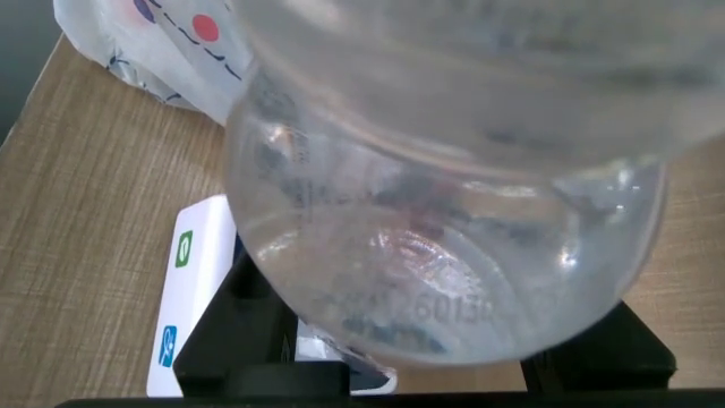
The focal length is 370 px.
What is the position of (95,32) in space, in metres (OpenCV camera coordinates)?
(-0.139, -0.089, 0.191)

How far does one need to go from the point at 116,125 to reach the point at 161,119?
0.024 metres

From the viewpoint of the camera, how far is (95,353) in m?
0.174

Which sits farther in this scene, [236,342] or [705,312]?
[705,312]

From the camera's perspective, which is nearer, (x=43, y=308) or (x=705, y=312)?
(x=43, y=308)

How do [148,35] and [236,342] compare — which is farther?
[148,35]

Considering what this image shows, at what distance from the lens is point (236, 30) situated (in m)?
0.196

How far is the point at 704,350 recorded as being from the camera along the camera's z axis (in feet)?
1.082

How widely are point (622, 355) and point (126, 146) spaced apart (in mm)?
230

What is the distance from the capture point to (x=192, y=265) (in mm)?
175

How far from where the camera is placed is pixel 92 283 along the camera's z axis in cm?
17.9

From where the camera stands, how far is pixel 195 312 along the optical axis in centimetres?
16.3

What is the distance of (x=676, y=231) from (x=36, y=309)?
48.7cm

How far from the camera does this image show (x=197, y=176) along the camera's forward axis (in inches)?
8.80

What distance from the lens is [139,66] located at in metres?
0.194

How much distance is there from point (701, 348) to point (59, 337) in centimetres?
47.3

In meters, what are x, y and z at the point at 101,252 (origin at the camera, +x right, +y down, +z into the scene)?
(-0.131, 0.025, 0.184)
